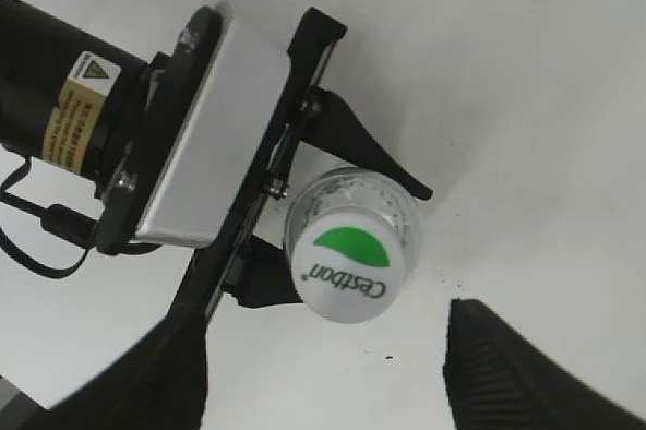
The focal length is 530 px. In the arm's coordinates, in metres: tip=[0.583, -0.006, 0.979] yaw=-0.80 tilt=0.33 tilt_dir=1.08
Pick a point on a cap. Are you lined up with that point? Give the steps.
Cap: pixel (351, 271)
Where the gripper would land: (336, 311)
Gap right in the picture ≈ 0.004 m
Gap up in the picture ≈ 0.011 m
Picture right, in the arm's axes = (cos(yaw), sin(yaw)) = (cos(-0.80), sin(-0.80)) = (0.697, -0.717)
Picture up, in the arm's axes = (-sin(yaw), cos(yaw)) = (0.717, 0.697)
Move = gap right · picture right + gap up · picture up = 0.004 · (0.697, -0.717) + 0.011 · (0.717, 0.697) = (0.011, 0.005) m
New position = tip + move = (0.583, -0.006) + (0.011, 0.005) = (0.594, -0.001) m
Distance to move = √(0.011² + 0.005²) = 0.012 m
Lined up (within 0.02 m)? 0.012 < 0.02, so yes
